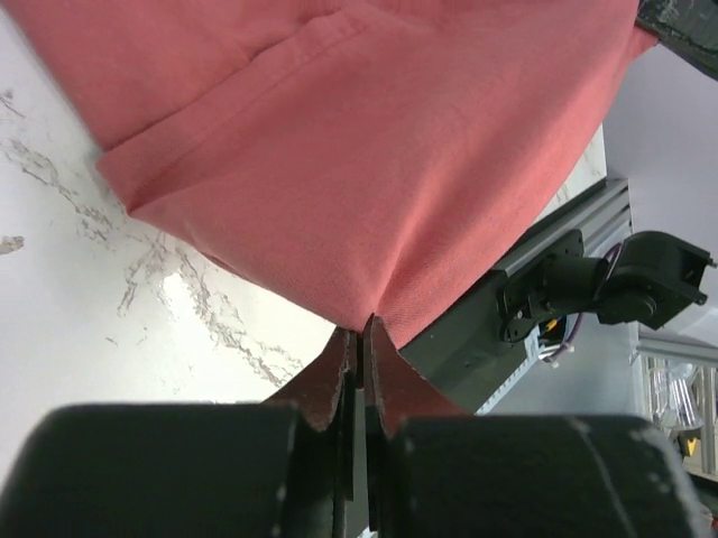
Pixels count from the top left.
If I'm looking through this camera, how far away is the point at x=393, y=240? The camera is 0.156 metres from the point at x=393, y=240.
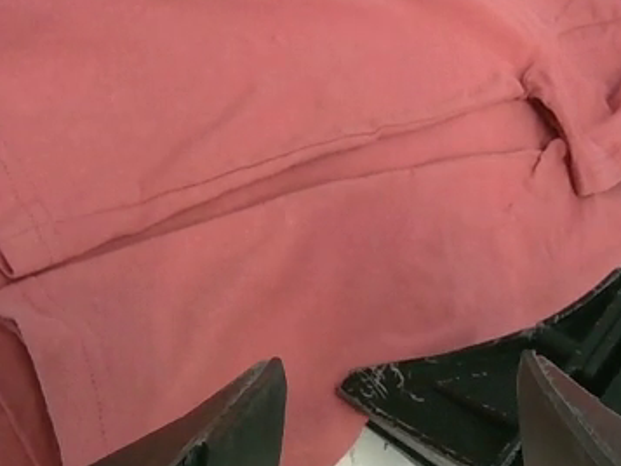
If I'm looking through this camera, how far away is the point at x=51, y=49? The camera is 0.276 metres from the point at x=51, y=49.
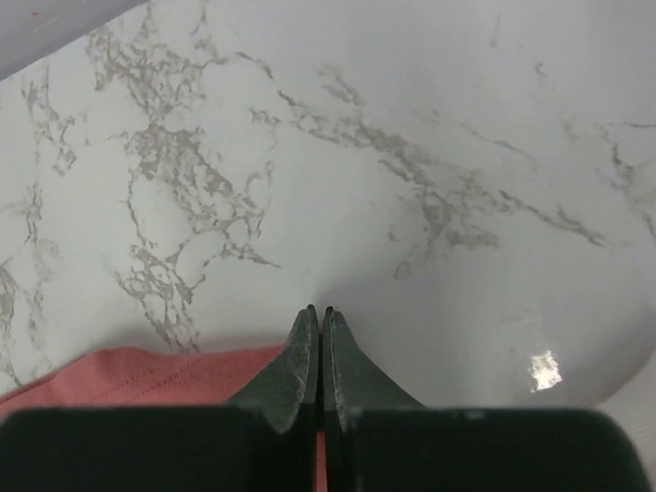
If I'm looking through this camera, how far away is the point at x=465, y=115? The camera is 0.142 metres from the point at x=465, y=115.
